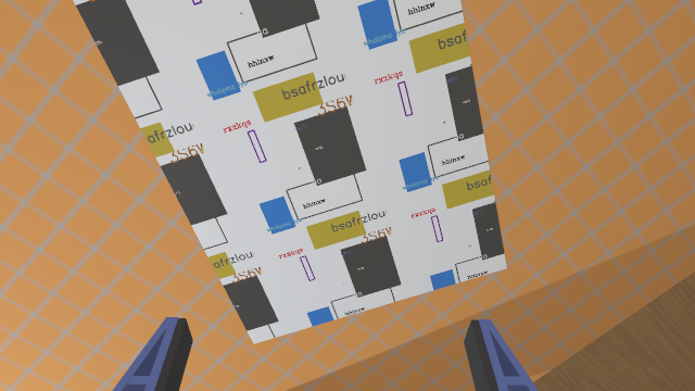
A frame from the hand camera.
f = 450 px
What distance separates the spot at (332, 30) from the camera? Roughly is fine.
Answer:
Its depth is about 27 centimetres.
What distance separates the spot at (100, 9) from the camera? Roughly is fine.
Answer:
Its depth is about 25 centimetres.
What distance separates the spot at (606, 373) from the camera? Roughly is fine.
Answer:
Its depth is about 167 centimetres.
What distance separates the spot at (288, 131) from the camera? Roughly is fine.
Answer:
Its depth is about 29 centimetres.
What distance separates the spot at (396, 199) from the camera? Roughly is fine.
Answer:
Its depth is about 32 centimetres.
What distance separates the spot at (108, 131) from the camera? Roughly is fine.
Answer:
Its depth is about 28 centimetres.
